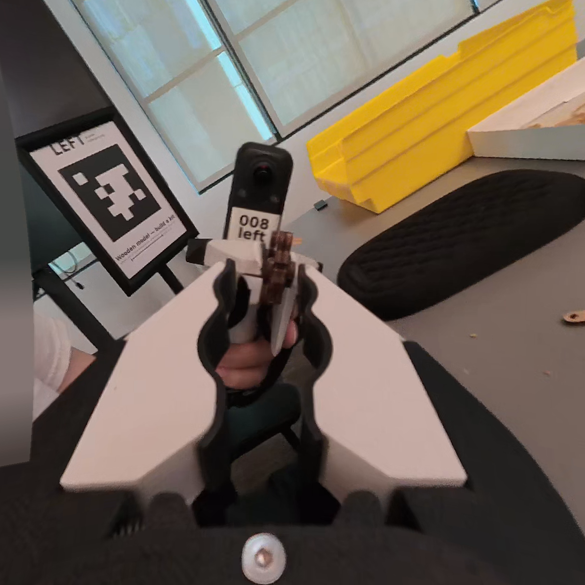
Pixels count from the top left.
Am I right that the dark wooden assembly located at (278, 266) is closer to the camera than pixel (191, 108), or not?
yep

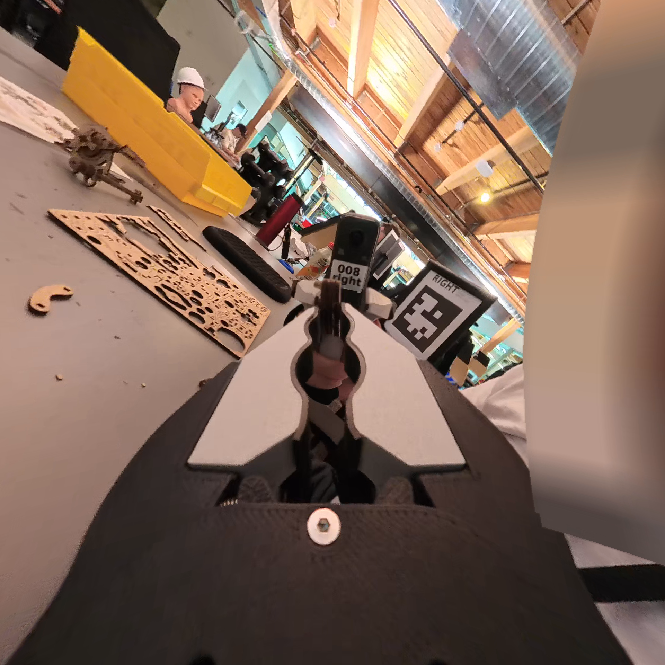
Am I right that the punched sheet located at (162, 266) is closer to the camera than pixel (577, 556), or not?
nope

